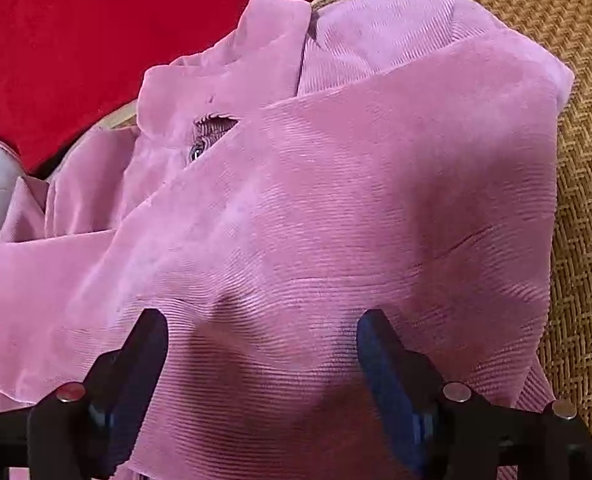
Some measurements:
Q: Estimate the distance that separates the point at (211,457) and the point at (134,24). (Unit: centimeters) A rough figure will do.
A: 47
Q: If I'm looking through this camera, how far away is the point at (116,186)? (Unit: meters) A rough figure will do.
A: 0.28
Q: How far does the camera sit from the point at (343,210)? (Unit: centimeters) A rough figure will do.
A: 14
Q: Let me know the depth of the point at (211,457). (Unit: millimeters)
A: 114
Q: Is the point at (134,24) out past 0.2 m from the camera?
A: yep
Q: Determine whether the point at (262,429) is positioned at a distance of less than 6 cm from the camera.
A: nope
